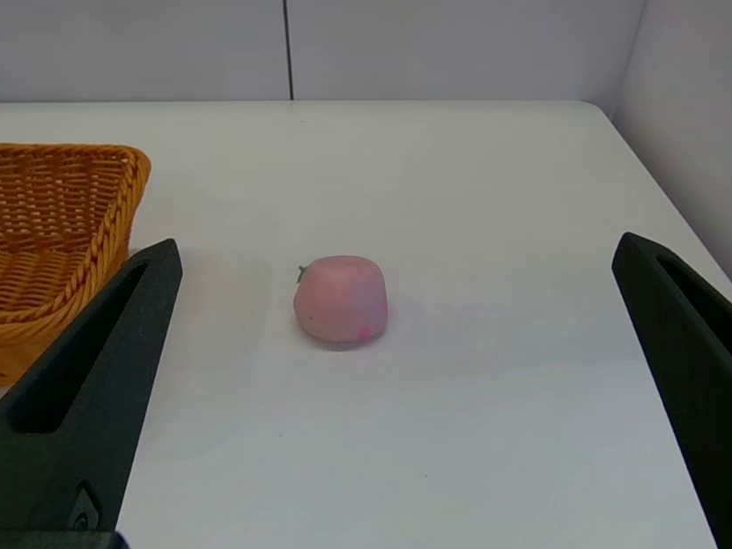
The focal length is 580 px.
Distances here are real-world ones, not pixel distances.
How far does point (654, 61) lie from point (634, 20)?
0.061 metres

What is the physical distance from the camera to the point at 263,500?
0.995 ft

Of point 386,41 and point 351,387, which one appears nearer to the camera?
point 351,387

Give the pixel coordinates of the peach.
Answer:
[339, 298]

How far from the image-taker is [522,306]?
43.9 centimetres

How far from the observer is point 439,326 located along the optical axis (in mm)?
417

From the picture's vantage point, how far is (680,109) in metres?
0.593

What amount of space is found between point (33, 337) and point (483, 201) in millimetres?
397

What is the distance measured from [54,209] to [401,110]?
401mm

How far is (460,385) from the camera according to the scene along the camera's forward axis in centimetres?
37.7

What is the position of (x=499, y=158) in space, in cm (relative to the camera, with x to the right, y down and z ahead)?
(13.9, -12.2, 62.0)

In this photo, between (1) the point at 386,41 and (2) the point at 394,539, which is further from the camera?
(1) the point at 386,41

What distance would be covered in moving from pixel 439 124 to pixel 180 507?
0.496m

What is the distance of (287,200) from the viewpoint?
529 mm

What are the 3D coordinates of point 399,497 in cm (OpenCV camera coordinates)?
(1.9, 12.3, 31.2)

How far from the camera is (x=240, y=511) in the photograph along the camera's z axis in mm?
297

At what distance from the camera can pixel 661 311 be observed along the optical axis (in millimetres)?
111

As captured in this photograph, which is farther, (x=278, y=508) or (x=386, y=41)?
(x=386, y=41)
